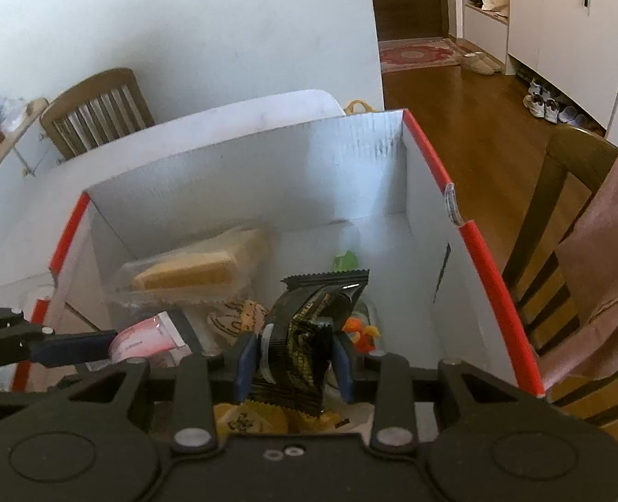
depth from camera for the surface at 332,255
Measure in mm. Leave out the unit. Answer: 284
depth from camera for the black packet near 306,326
Measure in mm. Leave out the unit. Answer: 131
depth from camera for the open box near 477,239
Measure in mm. Leave out the unit. Answer: 146
depth from camera for the surface at 384,303
Measure in mm. Leave out the unit. Answer: 248
depth from camera for the surface at 455,81
Measure in mm. Leave out the unit. Answer: 1892
depth from camera for the surface at 476,116
Measure in mm. Leave out the unit. Answer: 1609
Estimate the distance between the camera and the surface at 439,187. Measure in mm. Leave out the unit. Answer: 178
I need to know which of the surface at 14,261 and the surface at 457,212 is farther from the camera. Answer: surface at 14,261
